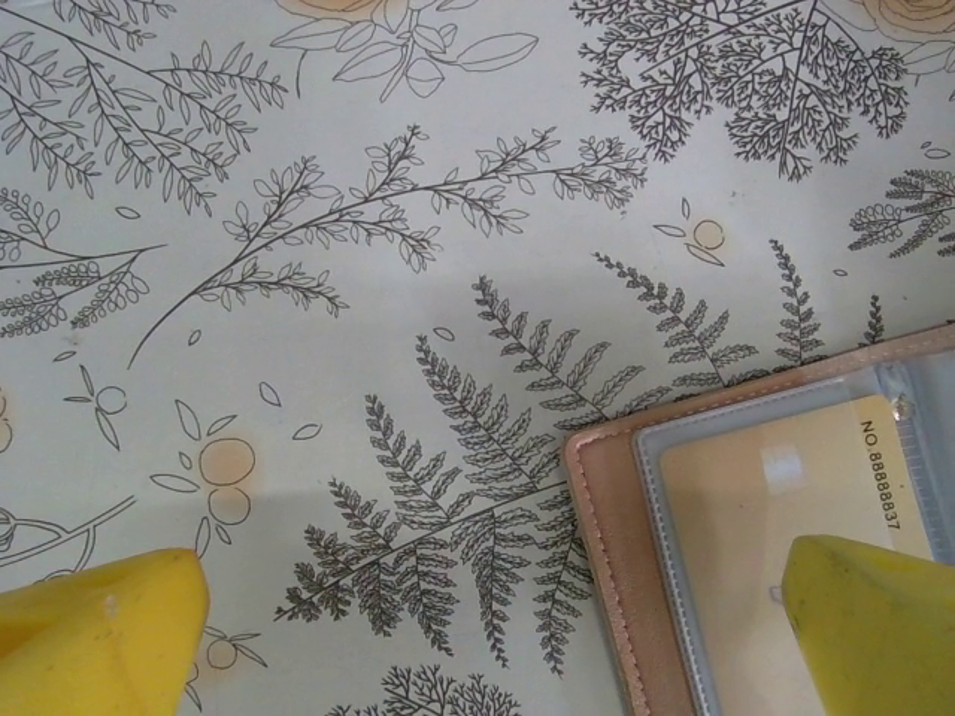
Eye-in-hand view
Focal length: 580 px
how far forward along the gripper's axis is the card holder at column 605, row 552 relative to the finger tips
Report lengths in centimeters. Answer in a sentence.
The axial distance from the jaws to the card holder at column 605, row 552 is 3.0 centimeters.
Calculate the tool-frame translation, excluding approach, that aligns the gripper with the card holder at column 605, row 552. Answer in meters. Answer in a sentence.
The sideways and vertical offset from the gripper's axis to the card holder at column 605, row 552 is 0.026 meters to the right and 0.025 meters down.
